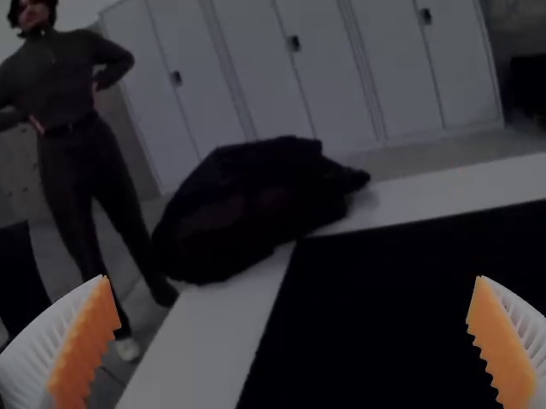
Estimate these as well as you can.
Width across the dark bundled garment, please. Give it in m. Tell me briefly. About 0.40 metres, judging by the image.
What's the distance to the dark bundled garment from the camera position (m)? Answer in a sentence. It's about 0.82 metres away.
